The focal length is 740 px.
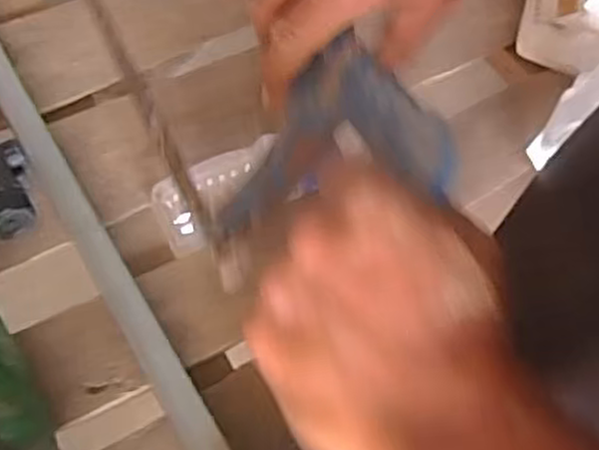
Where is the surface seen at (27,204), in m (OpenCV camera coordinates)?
(-0.225, -0.017, 0.603)

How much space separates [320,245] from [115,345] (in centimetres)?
36.1

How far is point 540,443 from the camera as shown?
0.771 ft

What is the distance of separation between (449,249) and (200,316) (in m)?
0.369

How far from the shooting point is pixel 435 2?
35.3 cm

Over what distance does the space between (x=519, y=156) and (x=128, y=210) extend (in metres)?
0.365

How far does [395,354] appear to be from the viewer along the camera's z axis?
0.851ft

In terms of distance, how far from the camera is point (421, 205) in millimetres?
277

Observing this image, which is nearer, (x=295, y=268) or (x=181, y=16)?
(x=295, y=268)

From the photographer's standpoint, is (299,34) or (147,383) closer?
(299,34)

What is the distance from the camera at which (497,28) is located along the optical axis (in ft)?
2.603

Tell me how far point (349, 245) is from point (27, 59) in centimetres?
57.4

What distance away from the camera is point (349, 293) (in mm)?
265

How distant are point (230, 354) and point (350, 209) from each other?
0.350m

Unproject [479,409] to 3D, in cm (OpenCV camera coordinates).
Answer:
(5.7, 5.8, 24.6)

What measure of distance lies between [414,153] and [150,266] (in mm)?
374

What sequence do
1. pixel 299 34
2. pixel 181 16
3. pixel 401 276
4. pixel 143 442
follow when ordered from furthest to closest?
pixel 181 16 > pixel 143 442 > pixel 299 34 > pixel 401 276

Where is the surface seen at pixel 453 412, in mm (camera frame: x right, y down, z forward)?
(50, 60, 249)

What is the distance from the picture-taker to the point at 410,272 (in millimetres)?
265

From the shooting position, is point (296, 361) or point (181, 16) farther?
point (181, 16)

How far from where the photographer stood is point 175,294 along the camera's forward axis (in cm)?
61.6

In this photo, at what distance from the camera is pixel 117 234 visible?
0.639m

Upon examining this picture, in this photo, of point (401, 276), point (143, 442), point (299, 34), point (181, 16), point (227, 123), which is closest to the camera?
point (401, 276)
